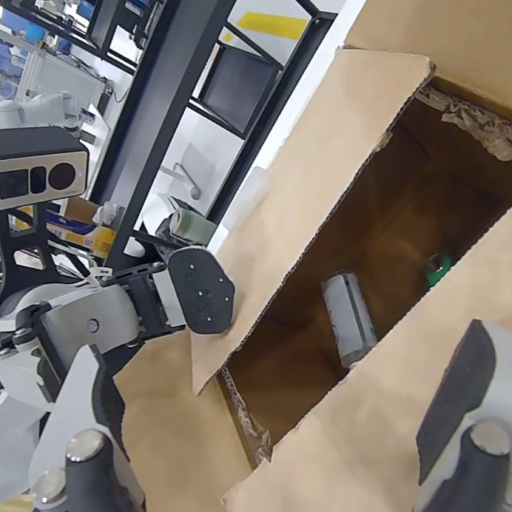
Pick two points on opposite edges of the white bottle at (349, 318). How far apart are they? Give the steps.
True size ≈ 3.8 cm
Edges: (330, 324), (368, 314)
Size in the image = sqrt((368 - 330)^2 + (324 - 314)^2) = 39 px
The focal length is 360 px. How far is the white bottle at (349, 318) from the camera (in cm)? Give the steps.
Distance from the camera = focal length * true size / size in the image = 360 * 3.8 / 39 = 35.1 cm
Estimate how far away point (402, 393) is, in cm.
15.6
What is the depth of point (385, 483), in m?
0.153
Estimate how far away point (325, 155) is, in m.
0.220
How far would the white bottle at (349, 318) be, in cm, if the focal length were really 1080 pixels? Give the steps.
Distance from the camera = focal length * true size / size in the image = 1080 * 3.8 / 39 = 105.2 cm
